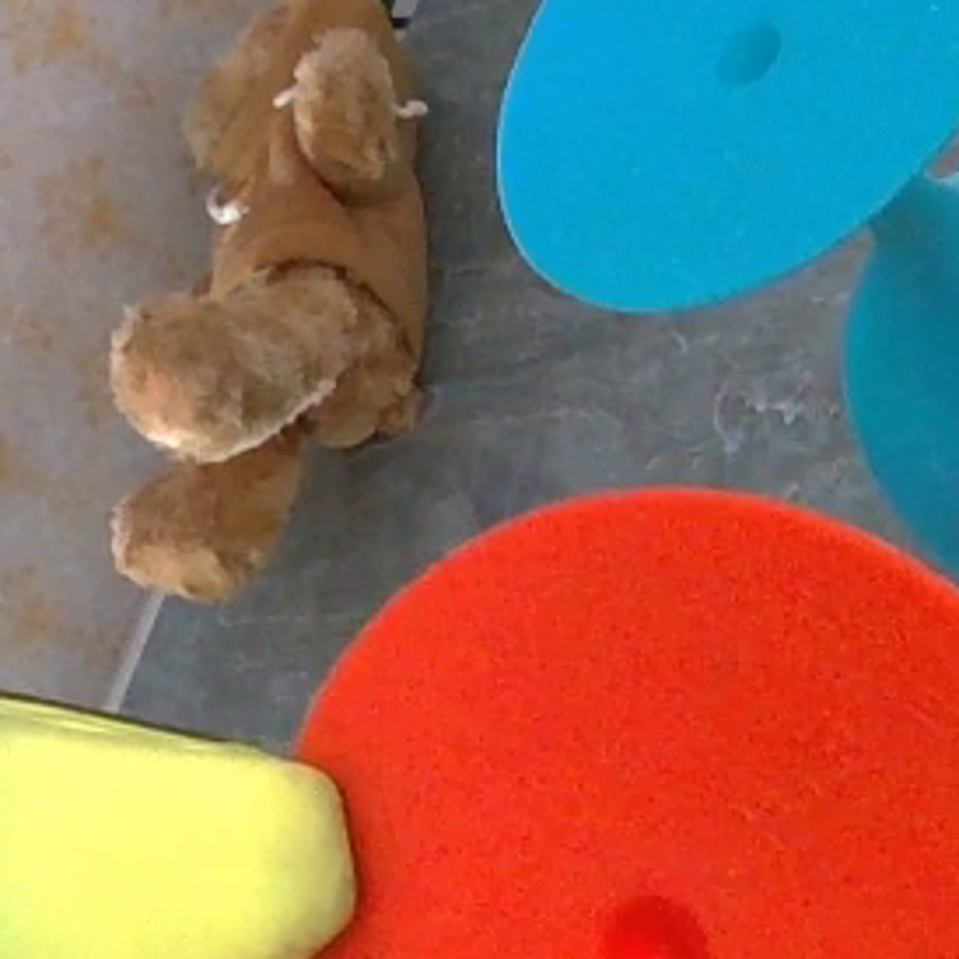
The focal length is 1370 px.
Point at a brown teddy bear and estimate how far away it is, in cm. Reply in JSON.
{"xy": [292, 260], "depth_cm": 58.5}
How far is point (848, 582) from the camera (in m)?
0.095
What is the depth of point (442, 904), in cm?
11.6
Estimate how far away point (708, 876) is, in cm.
10.0
